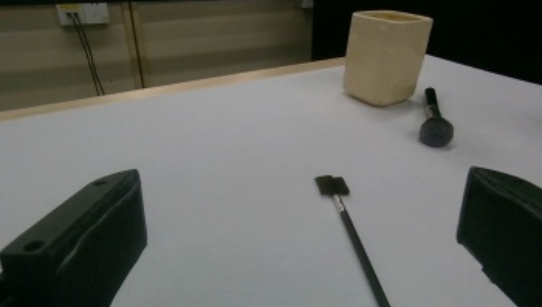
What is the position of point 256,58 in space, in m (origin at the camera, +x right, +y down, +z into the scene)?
(-0.079, -0.504, 1.785)

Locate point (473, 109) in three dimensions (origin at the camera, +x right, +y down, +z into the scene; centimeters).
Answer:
(27.3, -6.0, 45.5)

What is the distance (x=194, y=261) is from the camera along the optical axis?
0.213m

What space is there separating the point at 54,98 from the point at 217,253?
141.2 centimetres

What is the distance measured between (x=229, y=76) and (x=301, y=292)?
46.2 cm

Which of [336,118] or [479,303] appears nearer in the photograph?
[479,303]

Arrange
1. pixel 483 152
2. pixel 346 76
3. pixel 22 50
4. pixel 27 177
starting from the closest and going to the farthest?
1. pixel 27 177
2. pixel 483 152
3. pixel 346 76
4. pixel 22 50

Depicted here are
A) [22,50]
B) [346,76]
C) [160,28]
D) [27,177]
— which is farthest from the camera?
[160,28]

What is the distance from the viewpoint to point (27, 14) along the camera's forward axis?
1.159 metres

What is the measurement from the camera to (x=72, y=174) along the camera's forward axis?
0.948 feet

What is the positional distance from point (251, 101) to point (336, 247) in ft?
0.863

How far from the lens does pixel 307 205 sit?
267 mm

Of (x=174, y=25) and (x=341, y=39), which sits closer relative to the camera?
(x=341, y=39)

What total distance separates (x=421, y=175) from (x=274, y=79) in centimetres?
28.9

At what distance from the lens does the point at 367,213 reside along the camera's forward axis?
262mm

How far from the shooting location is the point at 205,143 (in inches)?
13.58

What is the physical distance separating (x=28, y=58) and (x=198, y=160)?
127.0 cm

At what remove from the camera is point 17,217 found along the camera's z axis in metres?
0.240

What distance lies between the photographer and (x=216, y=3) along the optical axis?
153.7cm

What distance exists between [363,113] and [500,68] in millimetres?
647

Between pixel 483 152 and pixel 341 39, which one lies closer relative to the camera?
pixel 483 152

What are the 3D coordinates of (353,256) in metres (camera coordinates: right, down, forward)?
(0.055, 0.069, 0.223)

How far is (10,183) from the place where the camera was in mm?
274
